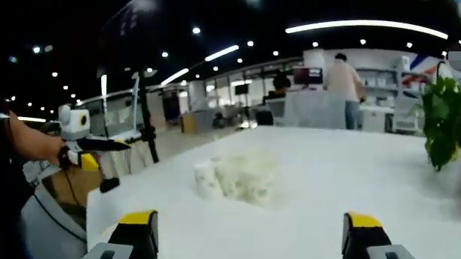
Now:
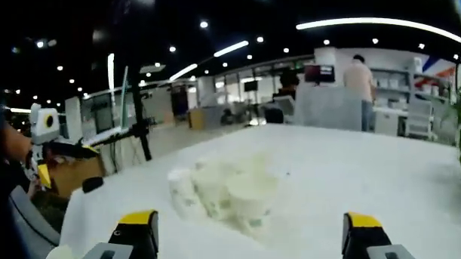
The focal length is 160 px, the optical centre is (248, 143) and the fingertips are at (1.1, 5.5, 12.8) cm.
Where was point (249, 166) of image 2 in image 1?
[247, 167]
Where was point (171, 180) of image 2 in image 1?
[197, 167]
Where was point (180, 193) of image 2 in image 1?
[205, 179]
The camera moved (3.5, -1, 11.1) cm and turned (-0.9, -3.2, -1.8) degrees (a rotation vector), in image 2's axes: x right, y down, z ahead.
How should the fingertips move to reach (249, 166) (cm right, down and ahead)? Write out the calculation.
Same point in image 1: (247, 167)
Lens distortion: small
Corrected for the turn = (247, 167) rotated by (0.9, 3.2, 1.8) degrees = (255, 165)
Parallax in x = 255 - 249 = 6 px, too small to triangulate
Estimated depth ≈ 27.2 cm
Right of the camera = (x - centre x) · depth / focal length = (249 - 248) · 27.2 / 160 = 0.2 cm
Down from the camera = (y - centre y) · depth / focal length = (166 - 143) · 27.2 / 160 = 3.9 cm
Offset = (right, down, depth) - fingertips = (0.2, 3.9, 27.2) - (1.1, 5.5, 12.8) = (-0.9, -1.6, 14.4) cm
Is that point where the fingertips would close? no
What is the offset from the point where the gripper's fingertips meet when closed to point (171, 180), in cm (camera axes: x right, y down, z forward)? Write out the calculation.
Same point in image 1: (197, 167)
Lens distortion: too large to triangulate
Estimated depth ≈ 23.6 cm
Right of the camera ≈ -12.5 cm
Down from the camera ≈ 6.0 cm
Offset = (right, down, depth) - fingertips = (-12.5, 6.0, 23.6) - (1.1, 5.5, 12.8) = (-13.6, 0.5, 10.8) cm
Is that point where the fingertips would close? no
